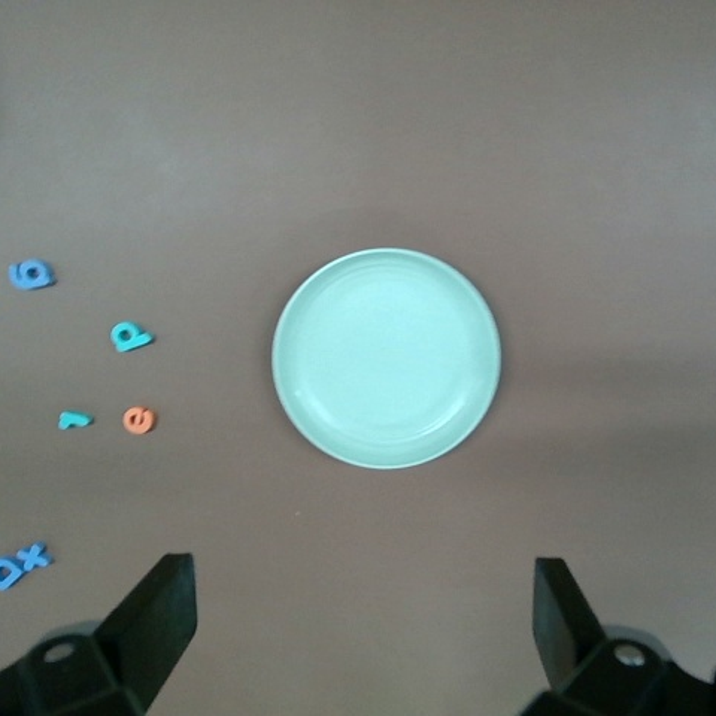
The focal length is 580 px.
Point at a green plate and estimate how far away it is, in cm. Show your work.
Pixel: (387, 358)
Opposite edges: (272, 358), (500, 358)
Size in the image = 500 - 272 = 228 px
Physical size ≈ 20.1 cm
Distance from the camera = focal length × physical size / size in the image = 580 × 20.1 / 228 = 51.1 cm
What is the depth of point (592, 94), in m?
0.492
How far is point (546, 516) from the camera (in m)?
0.567
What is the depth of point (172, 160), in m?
0.499
